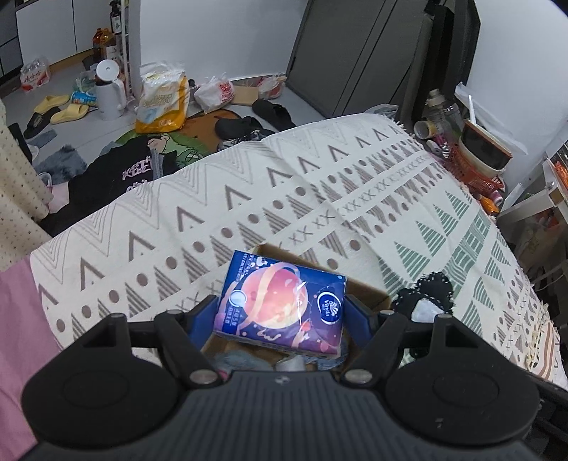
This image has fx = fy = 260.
[request] Assuming x increases rightward, does the white kettle have a larger x-coordinate than the image's centre pixel?
A. yes
B. no
[reply] B.
[request] Suppose the camera faces due south. Is the blue tissue pack on the west or east side of the white kettle?
A. east
B. west
[reply] B.
[request] If the white kettle were perfectly sharp in this shot, would any blur on the blue tissue pack come from it being behind the focus or in front of the focus?
A. in front of the focus
B. behind the focus
[reply] A.
[request] Suppose the image is a map with north at the top. Is the blue tissue pack north of the white kettle?
A. no
B. yes
[reply] A.
[request] Applying a synthetic depth-of-field filter focused right near the lens, which would lose less detail, the white kettle or the blue tissue pack?
A. the white kettle
B. the blue tissue pack
[reply] B.
